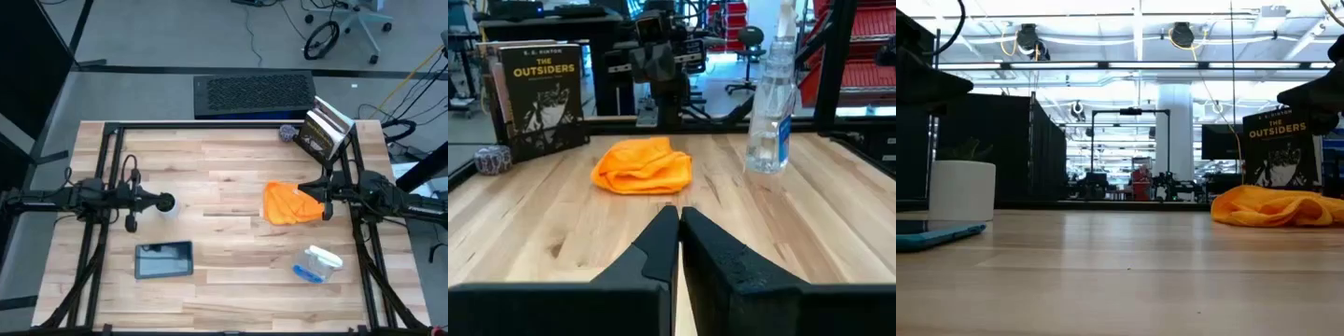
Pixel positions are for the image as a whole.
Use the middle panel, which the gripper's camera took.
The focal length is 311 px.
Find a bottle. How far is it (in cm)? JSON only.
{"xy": [771, 98], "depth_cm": 44.7}
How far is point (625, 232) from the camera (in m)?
0.389
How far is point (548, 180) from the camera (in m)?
0.532
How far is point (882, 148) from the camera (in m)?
0.726
